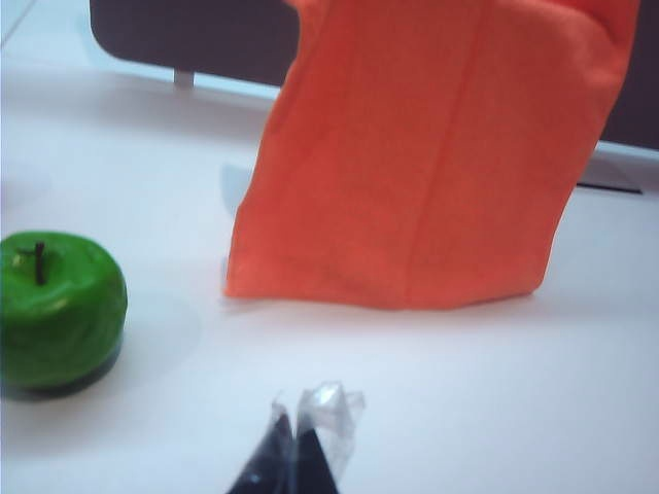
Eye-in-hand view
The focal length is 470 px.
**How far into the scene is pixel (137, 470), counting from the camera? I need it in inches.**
9.4 in

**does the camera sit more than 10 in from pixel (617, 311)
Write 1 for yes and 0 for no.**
1

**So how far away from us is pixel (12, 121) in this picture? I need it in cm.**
43.9 cm

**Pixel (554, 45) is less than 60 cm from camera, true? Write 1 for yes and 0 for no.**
1

